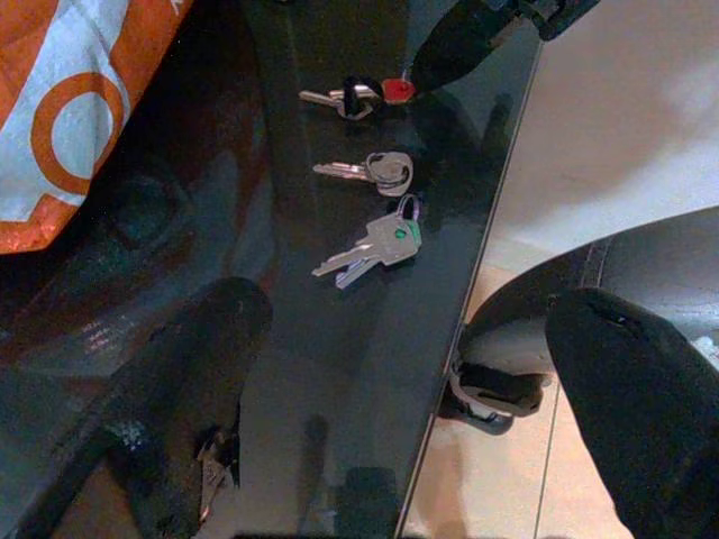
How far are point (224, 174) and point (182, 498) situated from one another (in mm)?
216

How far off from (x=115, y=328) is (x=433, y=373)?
158 mm

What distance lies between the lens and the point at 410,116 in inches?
10.88

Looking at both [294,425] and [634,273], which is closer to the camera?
[294,425]

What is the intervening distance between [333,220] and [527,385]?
349mm

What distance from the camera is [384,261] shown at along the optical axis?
0.756ft

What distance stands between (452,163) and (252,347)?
202 millimetres

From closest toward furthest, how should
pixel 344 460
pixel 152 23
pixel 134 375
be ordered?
pixel 134 375 → pixel 344 460 → pixel 152 23

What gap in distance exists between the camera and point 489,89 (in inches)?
11.29

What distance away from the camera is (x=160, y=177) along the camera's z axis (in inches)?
10.10

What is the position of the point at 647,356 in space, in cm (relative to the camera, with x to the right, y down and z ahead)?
(4.7, 1.4, 7.3)

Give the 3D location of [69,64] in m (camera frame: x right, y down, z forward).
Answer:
(-0.135, -0.095, 0.207)

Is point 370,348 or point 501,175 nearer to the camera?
point 370,348

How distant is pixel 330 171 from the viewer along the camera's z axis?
25.7cm

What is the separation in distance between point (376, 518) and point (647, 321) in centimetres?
15.8

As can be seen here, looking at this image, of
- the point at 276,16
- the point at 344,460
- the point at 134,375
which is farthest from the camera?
the point at 276,16

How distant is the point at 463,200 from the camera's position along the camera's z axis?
0.255 meters

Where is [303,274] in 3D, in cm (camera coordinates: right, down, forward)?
(-3.0, 0.3, 23.4)

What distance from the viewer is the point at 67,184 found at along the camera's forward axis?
22.3 cm

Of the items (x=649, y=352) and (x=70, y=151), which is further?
(x=70, y=151)

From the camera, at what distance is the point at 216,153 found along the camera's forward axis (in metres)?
0.264

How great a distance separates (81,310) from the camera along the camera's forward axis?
226 mm

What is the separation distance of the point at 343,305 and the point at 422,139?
114 mm
